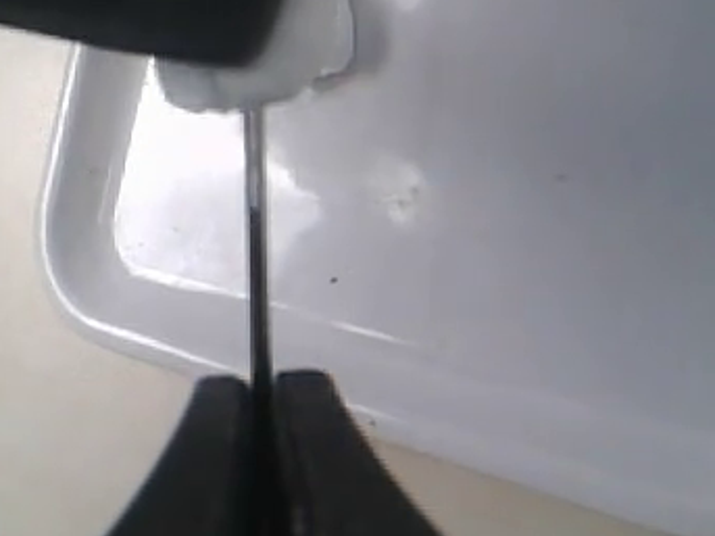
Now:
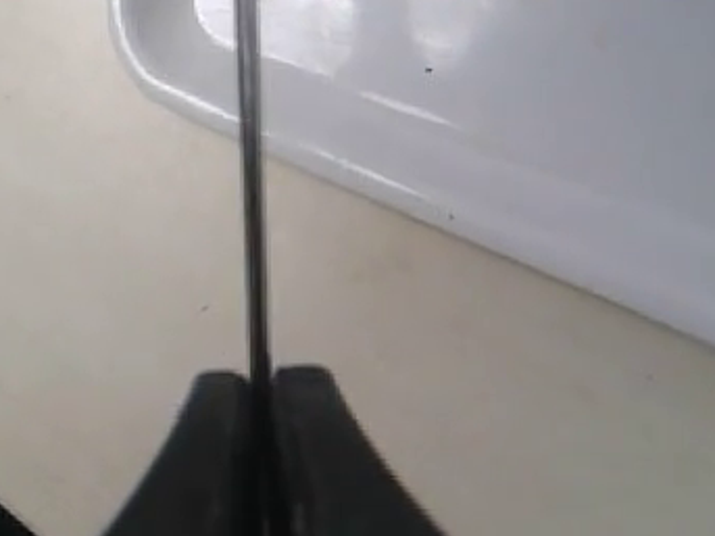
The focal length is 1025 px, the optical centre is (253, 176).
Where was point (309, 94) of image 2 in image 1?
[230, 315]
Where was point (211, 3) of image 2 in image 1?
[130, 238]
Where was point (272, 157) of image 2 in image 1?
hidden
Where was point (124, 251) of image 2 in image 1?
[77, 491]
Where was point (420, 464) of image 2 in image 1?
out of view
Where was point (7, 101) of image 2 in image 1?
out of view
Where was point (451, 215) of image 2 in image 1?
[374, 420]
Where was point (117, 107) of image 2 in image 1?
[56, 347]
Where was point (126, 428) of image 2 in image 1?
out of view
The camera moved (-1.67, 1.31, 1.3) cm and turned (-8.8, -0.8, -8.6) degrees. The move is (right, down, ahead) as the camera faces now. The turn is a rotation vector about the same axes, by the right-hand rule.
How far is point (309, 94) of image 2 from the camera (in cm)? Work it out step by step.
Match in image 1: (230, 315)
Lens distortion: small
Corrected for the turn = (230, 315) rotated by (8.8, 0.8, 8.6) degrees = (236, 153)
Parallax in x = 236 − 309 = -73 px
Pixels from centre = 236 − 253 = -17 px
Depth = (focal length × move right − pixels from centre × move ahead) / parallax = (1025 × (-1.67) − (-17) × 1.3) / (-73) = (-1711.75 − (-22.1)) / (-73) = -1689.65 / (-73) = 23.1 cm
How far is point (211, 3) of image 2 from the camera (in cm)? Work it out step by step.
Match in image 1: (130, 238)
Lens distortion: small
Corrected for the turn = (130, 238) rotated by (8.8, 0.8, 8.6) degrees = (148, 63)
Parallax in x = 148 − 211 = -63 px
Pixels from centre = 148 − 253 = -105 px
Depth = (focal length × move right − pixels from centre × move ahead) / parallax = (1025 × (-1.67) − (-105) × 1.3) / (-63) = (-1711.75 − (-136.5)) / (-63) = -1575.25 / (-63) = 25.0 cm
